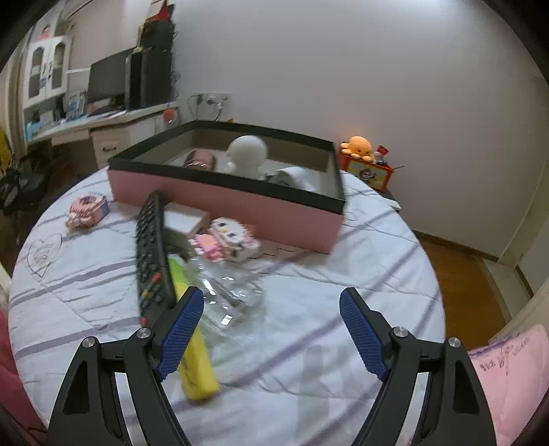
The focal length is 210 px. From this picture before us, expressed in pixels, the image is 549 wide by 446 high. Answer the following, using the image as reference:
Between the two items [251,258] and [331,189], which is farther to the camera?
[331,189]

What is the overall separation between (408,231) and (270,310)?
234mm

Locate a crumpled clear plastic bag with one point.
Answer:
(230,295)

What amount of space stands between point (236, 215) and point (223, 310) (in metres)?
0.091

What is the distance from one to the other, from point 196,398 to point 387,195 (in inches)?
51.06

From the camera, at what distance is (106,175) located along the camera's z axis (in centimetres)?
26.2

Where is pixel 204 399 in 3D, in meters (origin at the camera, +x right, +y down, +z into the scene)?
(-0.037, 0.091, 0.087)

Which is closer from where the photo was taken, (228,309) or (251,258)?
(228,309)

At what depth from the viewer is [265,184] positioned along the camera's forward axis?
0.172 m

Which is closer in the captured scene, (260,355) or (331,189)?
(260,355)

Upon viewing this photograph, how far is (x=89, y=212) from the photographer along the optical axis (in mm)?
166

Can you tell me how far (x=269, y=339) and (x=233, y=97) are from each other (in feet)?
4.381

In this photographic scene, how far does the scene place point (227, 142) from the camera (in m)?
0.368

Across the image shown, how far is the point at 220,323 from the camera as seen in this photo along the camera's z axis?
5.08 inches

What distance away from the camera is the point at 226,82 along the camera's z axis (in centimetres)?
101.9

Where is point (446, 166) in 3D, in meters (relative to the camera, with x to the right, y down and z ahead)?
(1.326, -0.514, 1.113)

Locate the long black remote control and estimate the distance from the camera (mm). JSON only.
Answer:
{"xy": [150, 254], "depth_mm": 132}

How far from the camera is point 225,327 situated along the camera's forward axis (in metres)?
0.127

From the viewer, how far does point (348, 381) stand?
10.3 centimetres
